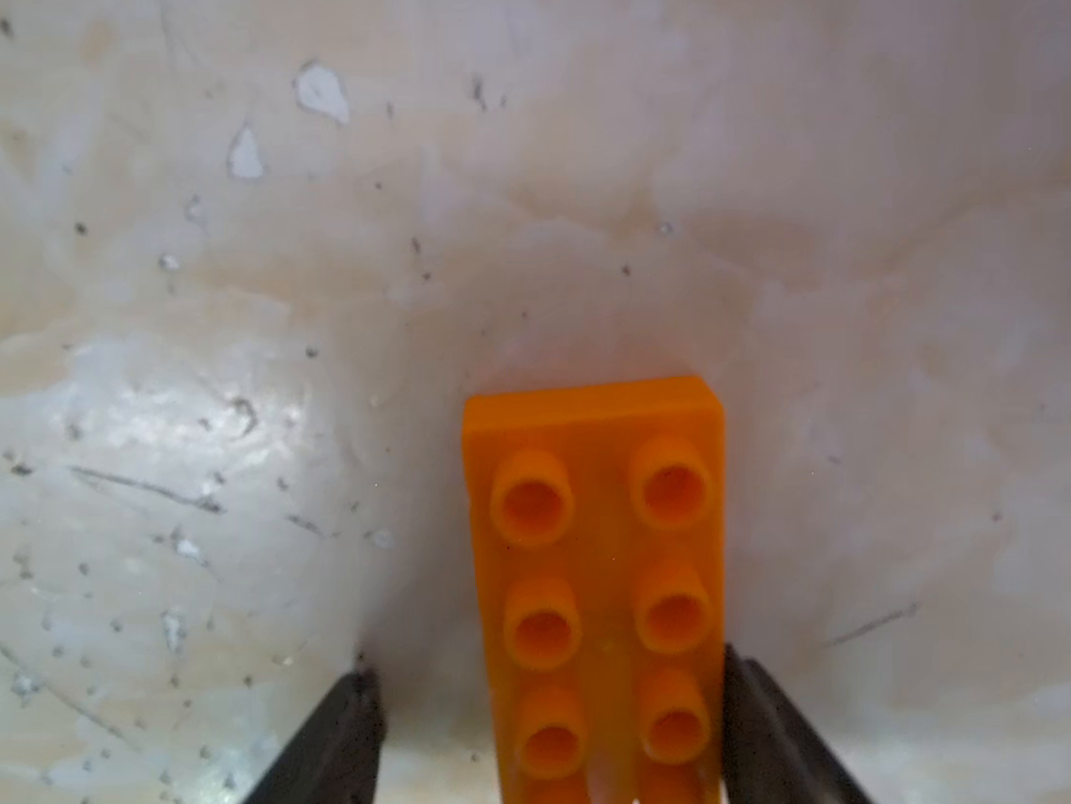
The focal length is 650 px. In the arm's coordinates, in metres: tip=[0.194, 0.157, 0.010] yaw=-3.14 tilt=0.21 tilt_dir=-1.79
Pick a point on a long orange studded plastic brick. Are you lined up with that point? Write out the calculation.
Long orange studded plastic brick: at (592, 475)
Where the gripper would land: (549, 702)
Error right in the image ~ 0.004 m
Error up in the image ~ 0.038 m
Image right, in the arm's axes = (cos(yaw), sin(yaw)) = (cos(-3.14), sin(-3.14)) = (-1.000, -0.002)
Image up, in the arm's axes = (-sin(yaw), cos(yaw)) = (0.002, -1.000)
Move = error right * image right + error up * image up = 0.004 * (-1.000, -0.002) + 0.038 * (0.002, -1.000) = (-0.004, -0.038) m
Target = tip + move = (0.194, 0.157) + (-0.004, -0.038) = (0.190, 0.119) m
Length of the move = sqrt((-0.004)**2 + (-0.038)**2) = 0.038 m
Lined up (within 0.02 m)? 0.038 >= 0.02, so no
